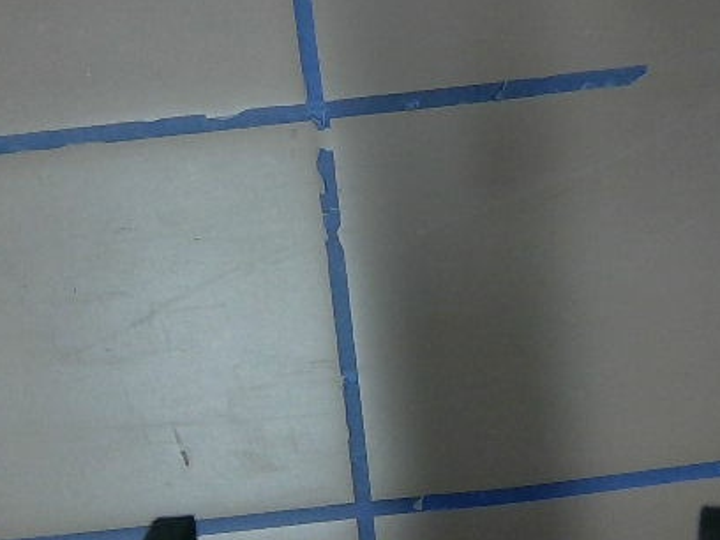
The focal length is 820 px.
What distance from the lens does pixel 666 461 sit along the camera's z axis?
49.5 centimetres

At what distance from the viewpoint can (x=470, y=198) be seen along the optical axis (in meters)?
0.47

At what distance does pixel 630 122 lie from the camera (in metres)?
0.46

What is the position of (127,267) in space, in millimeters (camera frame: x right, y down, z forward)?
(-134, -2, 477)

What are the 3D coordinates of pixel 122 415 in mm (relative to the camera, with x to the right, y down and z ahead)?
(-140, 86, 493)

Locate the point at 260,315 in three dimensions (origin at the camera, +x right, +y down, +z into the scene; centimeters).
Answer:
(-5.8, 2.6, 48.1)

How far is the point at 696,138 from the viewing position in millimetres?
460

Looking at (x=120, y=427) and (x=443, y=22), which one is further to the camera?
(x=120, y=427)

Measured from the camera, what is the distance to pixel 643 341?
18.98 inches

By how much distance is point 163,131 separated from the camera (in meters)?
0.46

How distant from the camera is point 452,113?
45.9 centimetres

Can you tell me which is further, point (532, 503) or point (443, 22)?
point (532, 503)

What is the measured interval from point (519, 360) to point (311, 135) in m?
0.18

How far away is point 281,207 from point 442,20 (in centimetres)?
13.9

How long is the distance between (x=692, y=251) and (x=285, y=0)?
10.78 inches

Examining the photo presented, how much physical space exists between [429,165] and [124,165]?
0.17m

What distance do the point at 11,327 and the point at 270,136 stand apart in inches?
7.42

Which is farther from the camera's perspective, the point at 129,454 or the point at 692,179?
the point at 129,454

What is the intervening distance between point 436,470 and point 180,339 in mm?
171

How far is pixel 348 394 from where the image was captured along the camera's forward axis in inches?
19.27

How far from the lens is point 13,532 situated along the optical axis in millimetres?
507
